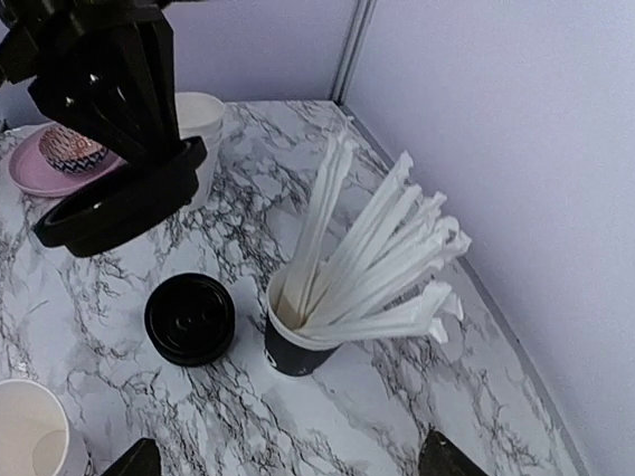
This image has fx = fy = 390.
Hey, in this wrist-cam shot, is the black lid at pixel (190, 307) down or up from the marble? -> Up.
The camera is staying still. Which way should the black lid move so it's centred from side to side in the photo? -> Right.
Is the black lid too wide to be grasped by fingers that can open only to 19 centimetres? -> No.
